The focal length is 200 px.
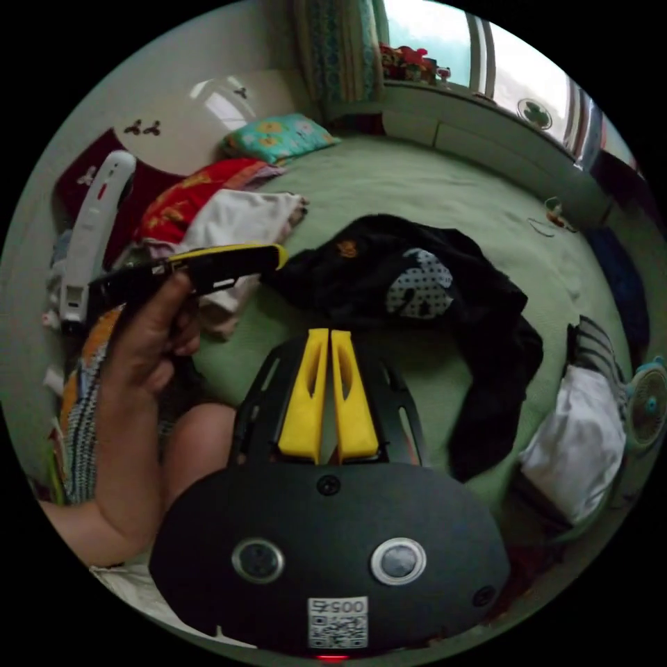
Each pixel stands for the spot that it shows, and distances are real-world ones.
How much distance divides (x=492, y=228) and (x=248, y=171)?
925 millimetres

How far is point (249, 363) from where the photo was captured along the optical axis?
0.340 m

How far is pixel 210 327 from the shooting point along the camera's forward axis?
13.89 inches

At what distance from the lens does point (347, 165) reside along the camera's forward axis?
64.7 centimetres

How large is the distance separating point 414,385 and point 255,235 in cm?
43.2

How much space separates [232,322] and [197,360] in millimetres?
119

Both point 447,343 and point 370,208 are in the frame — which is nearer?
point 447,343

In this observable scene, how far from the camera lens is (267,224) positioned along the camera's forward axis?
37.9 cm

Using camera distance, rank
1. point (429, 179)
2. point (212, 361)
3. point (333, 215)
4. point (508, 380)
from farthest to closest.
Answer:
point (429, 179) > point (333, 215) > point (212, 361) > point (508, 380)

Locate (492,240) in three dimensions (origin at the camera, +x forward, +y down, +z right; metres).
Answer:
(0.407, -0.280, 0.447)

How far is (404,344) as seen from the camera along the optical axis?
1.029 ft

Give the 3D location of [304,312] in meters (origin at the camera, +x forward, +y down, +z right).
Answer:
(0.358, -0.050, -0.058)

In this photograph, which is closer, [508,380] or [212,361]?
[508,380]

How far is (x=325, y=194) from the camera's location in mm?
526

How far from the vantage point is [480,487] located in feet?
0.664

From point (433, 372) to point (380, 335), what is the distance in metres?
0.108

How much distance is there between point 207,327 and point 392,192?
2.128ft

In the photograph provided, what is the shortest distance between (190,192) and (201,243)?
0.416 m

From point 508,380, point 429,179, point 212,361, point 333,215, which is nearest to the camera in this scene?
point 508,380

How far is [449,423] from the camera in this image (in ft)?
0.836

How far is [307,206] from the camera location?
1.640ft

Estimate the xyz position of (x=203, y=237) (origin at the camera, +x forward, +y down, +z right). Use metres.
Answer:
(0.368, -0.244, -0.318)

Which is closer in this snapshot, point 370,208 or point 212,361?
point 212,361
